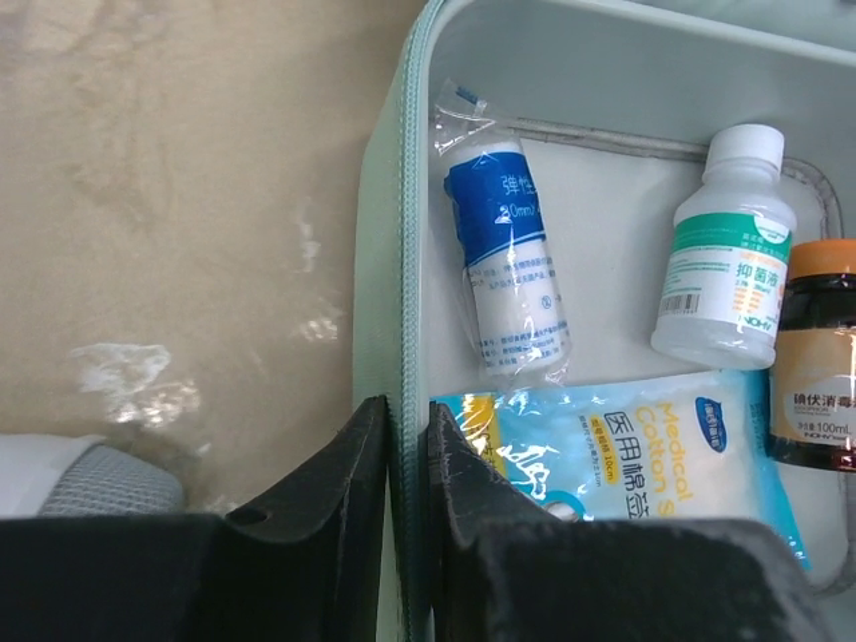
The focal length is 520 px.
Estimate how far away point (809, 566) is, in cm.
25.0
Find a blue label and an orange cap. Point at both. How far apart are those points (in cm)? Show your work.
Blue label: at (491, 190), depth ≈ 18.5 cm
Orange cap: at (831, 254), depth ≈ 22.6 cm
Difference in the image plane ≈ 15.4 cm
Depth difference = 22.6 − 18.5 = 4.1 cm
Distance = √(difference in the image plane² + depth difference²) = √(15.4² + 4.1²) = 15.9 cm
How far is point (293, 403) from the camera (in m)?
0.20
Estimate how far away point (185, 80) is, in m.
0.20
